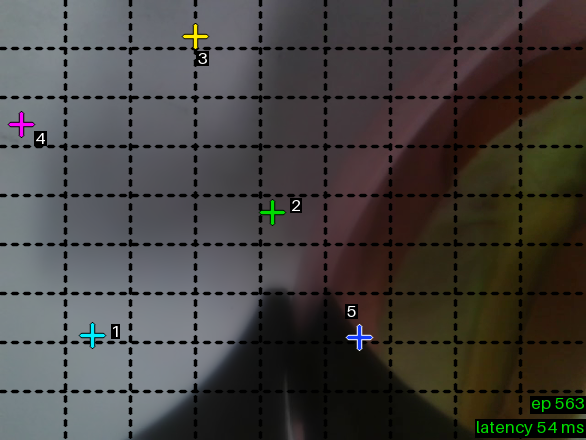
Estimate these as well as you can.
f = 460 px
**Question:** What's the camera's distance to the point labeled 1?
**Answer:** 6 inches.

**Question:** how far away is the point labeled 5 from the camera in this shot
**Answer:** 4 inches.

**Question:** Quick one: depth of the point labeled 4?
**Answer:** 5 inches.

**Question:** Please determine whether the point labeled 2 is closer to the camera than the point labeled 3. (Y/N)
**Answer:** N.

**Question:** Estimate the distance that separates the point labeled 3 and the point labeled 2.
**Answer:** 2 inches.

